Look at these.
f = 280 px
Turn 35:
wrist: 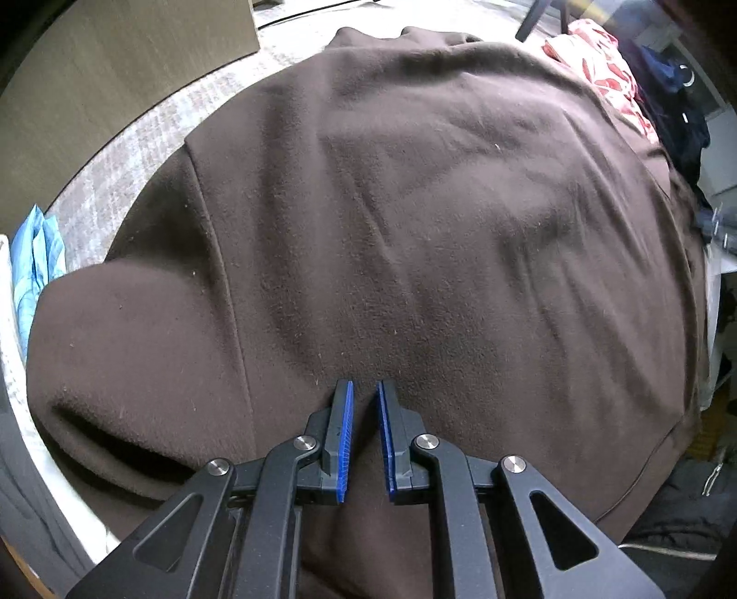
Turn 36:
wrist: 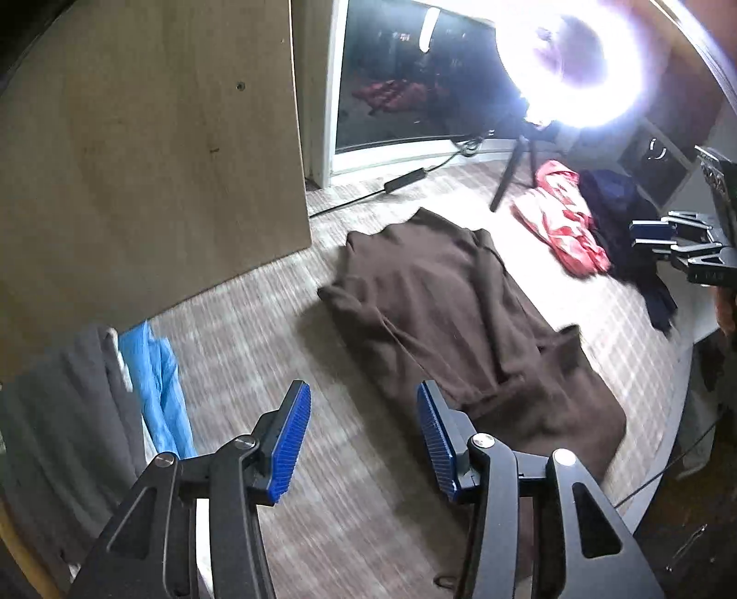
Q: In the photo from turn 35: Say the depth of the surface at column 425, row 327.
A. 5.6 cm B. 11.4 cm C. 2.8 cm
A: B
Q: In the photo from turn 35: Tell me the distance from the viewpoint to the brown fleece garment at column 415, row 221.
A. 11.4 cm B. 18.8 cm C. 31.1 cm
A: A
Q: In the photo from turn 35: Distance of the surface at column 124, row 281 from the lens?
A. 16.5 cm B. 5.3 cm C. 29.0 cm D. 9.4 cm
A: D
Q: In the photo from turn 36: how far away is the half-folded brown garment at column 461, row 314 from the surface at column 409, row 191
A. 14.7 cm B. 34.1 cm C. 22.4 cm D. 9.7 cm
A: C
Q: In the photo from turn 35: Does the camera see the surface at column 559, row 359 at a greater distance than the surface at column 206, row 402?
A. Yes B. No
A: A
